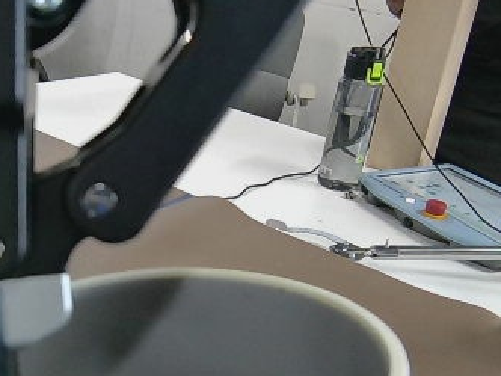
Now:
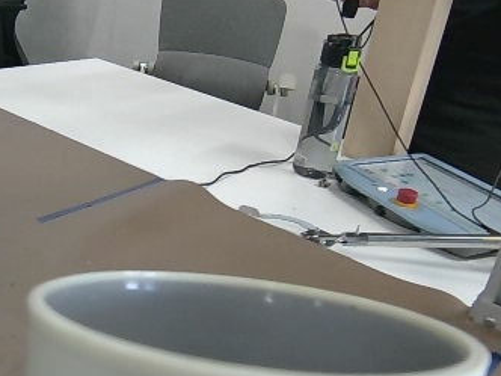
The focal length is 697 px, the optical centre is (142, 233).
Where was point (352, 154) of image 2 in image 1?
[377, 165]
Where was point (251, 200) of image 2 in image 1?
[278, 213]
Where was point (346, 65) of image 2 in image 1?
[370, 77]
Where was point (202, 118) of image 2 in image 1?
[225, 131]
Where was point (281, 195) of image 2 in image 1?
[307, 208]
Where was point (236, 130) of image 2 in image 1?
[259, 143]
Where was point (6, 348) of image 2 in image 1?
hidden
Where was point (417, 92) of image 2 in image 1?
[442, 103]
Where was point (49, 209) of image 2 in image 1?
hidden
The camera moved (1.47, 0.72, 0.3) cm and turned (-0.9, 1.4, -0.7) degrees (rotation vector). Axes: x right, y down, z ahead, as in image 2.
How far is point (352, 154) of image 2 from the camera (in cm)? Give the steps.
Same point in image 1: (377, 165)
Lens distortion: small
Without the rotation = (377, 165) rotated by (0.9, -1.4, 0.7) degrees = (359, 157)
Disparity in x = 359 - 352 = 7 px, too small to triangulate
Depth ≈ 129.3 cm
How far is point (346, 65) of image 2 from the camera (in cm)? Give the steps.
Same point in image 1: (370, 77)
Lens distortion: small
Without the rotation = (370, 77) rotated by (0.9, -1.4, 0.7) degrees = (354, 69)
Disparity in x = 354 - 346 = 8 px, too small to triangulate
Depth ≈ 109.6 cm
